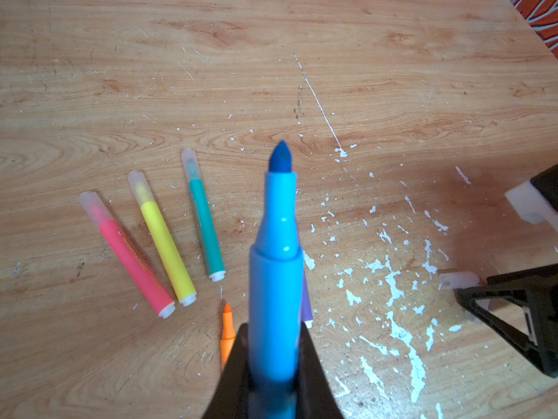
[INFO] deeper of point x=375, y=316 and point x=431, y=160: point x=431, y=160
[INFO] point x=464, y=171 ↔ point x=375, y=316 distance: 23.8 centimeters
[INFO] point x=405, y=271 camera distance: 26.9 centimeters
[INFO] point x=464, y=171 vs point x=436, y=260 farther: point x=464, y=171
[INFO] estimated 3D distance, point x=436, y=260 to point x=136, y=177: 33.9 centimeters
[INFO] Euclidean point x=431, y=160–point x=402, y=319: 20.6 centimeters
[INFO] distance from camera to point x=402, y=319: 25.0 centimeters
